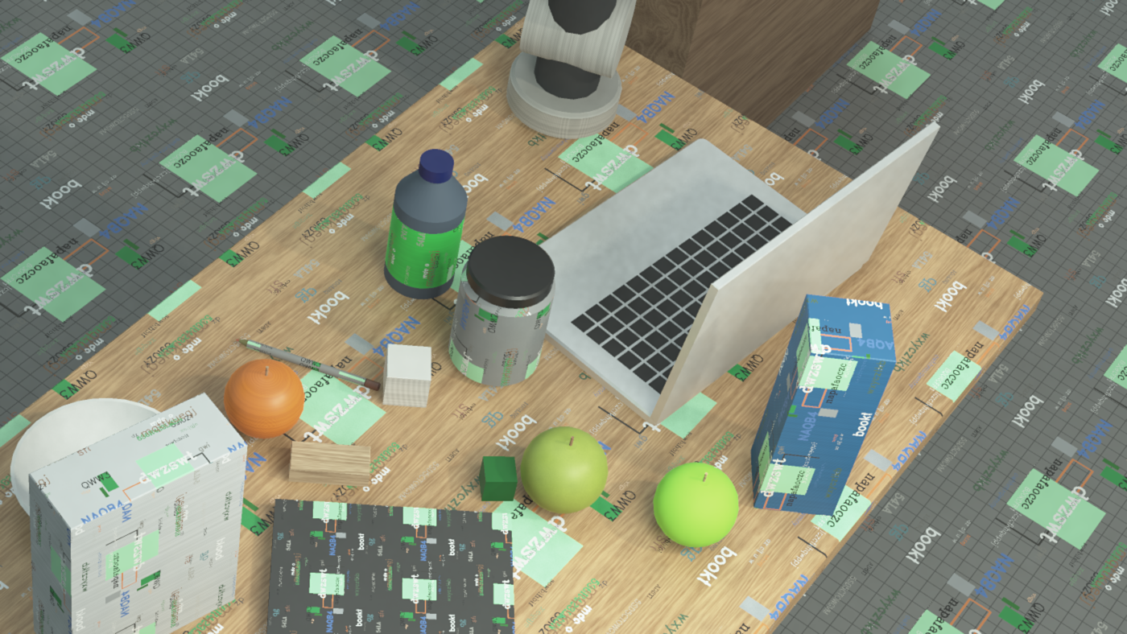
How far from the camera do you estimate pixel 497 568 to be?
179.6 cm

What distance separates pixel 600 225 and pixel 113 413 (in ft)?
1.68

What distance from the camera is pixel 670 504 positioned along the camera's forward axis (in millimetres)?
1821

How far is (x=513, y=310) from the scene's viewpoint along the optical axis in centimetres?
186.9

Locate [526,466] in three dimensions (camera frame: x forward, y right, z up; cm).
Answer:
(183.2, -3.1, -12.4)

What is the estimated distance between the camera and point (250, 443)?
1.86m

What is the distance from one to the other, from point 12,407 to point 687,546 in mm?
1222

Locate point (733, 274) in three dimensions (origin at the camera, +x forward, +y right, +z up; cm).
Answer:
(179.8, 13.9, 3.5)

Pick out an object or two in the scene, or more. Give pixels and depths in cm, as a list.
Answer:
- pen (311, 364): 191.8 cm

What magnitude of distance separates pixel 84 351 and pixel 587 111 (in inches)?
38.44

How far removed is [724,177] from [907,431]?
33.1cm

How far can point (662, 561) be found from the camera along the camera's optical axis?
72.60 inches

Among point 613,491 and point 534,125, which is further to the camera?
point 534,125

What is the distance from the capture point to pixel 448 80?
2.20 metres

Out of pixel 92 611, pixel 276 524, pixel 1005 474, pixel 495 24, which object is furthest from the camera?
pixel 495 24

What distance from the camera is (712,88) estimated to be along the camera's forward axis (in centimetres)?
300.9

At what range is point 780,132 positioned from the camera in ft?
10.96

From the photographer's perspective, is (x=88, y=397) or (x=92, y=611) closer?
(x=92, y=611)
